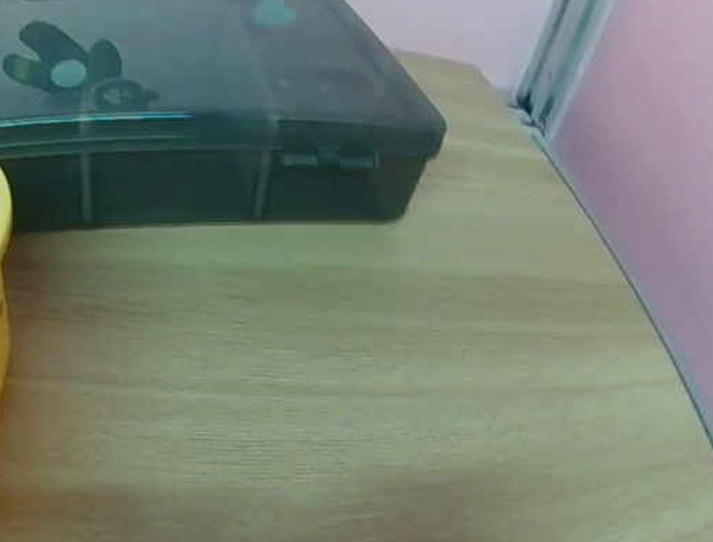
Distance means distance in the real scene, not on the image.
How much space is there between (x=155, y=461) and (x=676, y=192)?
0.372m

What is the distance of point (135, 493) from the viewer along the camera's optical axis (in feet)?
0.507

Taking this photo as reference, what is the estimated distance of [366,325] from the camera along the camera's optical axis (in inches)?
9.01

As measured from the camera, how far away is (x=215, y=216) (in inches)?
9.58

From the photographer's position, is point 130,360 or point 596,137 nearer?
point 130,360

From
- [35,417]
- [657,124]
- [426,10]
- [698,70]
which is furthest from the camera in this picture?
[426,10]

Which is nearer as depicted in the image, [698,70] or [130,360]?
[130,360]

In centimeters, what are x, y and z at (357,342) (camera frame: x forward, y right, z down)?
(22.1, 0.0, 2.7)

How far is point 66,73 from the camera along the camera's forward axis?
207 millimetres

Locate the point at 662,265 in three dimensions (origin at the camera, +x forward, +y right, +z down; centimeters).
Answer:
(37.7, 22.1, -0.8)

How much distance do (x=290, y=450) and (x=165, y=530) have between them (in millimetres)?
48

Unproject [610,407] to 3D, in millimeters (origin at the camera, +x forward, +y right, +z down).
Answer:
(232, 112, 57)

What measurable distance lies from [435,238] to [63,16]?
22.1 centimetres

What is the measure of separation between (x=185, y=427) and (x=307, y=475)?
42 mm

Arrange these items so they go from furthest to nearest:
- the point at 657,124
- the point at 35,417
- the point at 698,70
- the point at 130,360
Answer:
the point at 657,124 > the point at 698,70 > the point at 130,360 > the point at 35,417

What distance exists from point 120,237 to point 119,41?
9.3cm

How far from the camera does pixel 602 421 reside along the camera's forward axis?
22.5 centimetres

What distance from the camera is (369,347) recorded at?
22.1 centimetres

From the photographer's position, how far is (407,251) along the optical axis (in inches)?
10.58

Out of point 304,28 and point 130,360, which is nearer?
point 130,360

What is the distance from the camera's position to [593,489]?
0.652 ft

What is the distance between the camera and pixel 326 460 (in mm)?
181

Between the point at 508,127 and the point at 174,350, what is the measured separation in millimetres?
301
